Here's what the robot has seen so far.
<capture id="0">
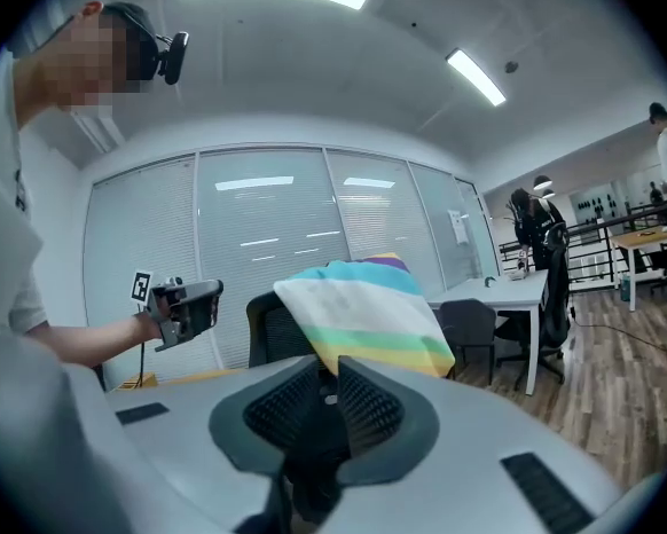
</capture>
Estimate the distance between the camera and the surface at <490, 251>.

2.39 m

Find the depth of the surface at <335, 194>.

1.39 m

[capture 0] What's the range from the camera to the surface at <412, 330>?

0.19 m

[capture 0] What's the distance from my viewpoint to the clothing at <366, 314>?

0.20 m

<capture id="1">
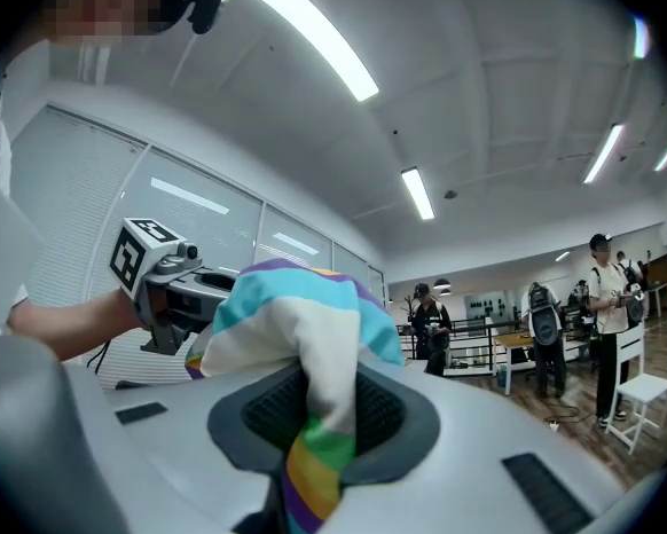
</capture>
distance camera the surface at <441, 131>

1.87 m

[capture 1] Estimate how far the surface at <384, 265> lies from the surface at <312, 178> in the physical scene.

2.54 m

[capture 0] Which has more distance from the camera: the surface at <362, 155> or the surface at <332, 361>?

the surface at <362, 155>

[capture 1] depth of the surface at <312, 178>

2.23 m

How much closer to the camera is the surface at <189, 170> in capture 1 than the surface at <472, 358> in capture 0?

0.43 m

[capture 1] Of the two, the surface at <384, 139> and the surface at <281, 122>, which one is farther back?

the surface at <384, 139>

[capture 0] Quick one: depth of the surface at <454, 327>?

1.13 m

